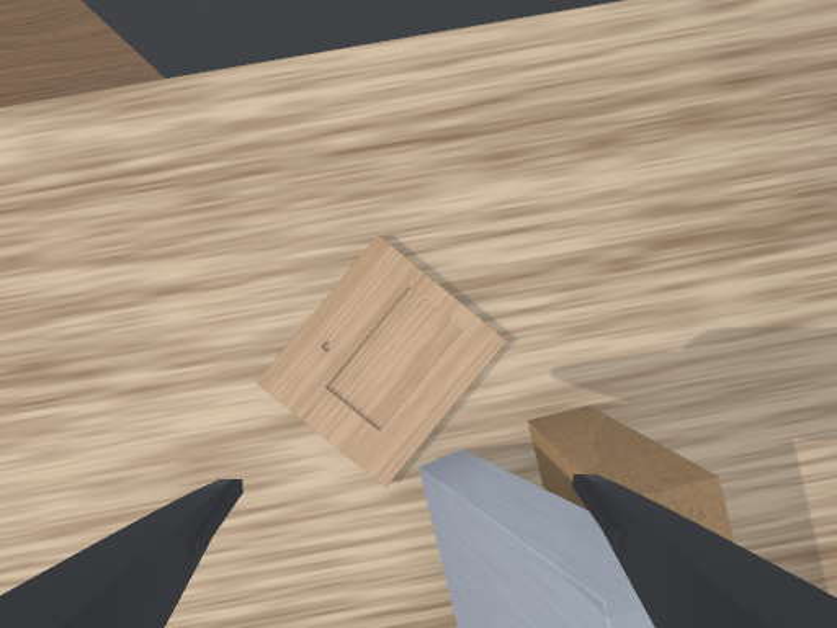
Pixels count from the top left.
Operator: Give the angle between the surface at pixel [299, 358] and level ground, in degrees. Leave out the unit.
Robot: 0
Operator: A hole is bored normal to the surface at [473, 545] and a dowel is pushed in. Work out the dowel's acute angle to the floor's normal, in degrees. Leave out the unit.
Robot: 69
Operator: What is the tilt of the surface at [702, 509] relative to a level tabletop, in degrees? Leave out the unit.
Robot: 0
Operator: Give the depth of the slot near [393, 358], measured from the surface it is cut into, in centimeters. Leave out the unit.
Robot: 0.3
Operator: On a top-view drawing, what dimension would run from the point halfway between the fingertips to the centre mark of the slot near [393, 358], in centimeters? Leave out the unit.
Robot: 2.3
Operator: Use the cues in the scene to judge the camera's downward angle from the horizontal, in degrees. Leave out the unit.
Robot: 89
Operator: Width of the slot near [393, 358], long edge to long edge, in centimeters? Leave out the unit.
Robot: 4.2
